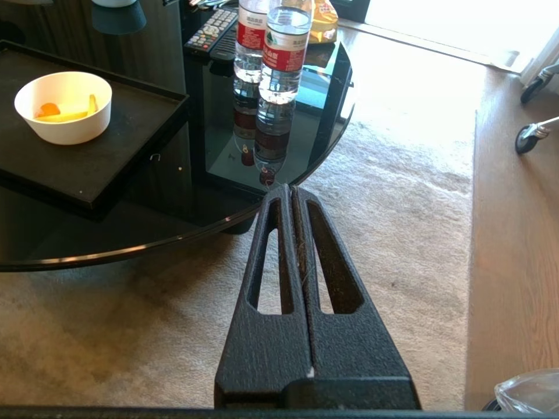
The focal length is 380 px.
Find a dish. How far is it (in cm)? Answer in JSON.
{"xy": [64, 107], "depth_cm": 53.9}
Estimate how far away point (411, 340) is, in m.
0.844
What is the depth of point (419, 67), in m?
1.608
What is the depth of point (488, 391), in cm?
80.5
